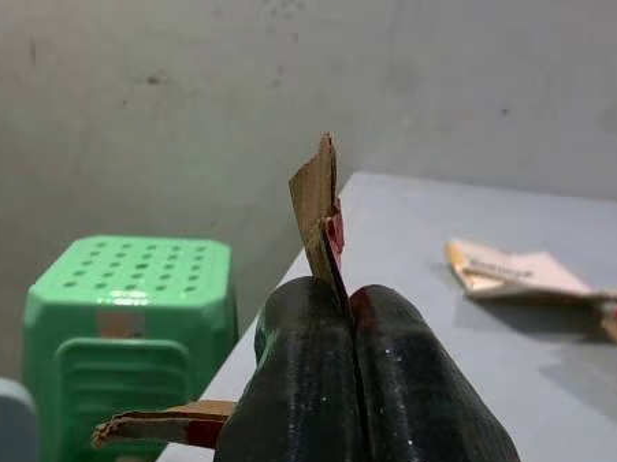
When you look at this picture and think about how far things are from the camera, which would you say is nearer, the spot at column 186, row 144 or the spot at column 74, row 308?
The spot at column 74, row 308 is nearer the lens.
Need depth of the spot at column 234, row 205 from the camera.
It's about 956 mm away.
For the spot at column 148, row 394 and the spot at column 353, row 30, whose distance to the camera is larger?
The more distant is the spot at column 353, row 30.
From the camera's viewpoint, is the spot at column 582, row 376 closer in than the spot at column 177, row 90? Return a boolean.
true
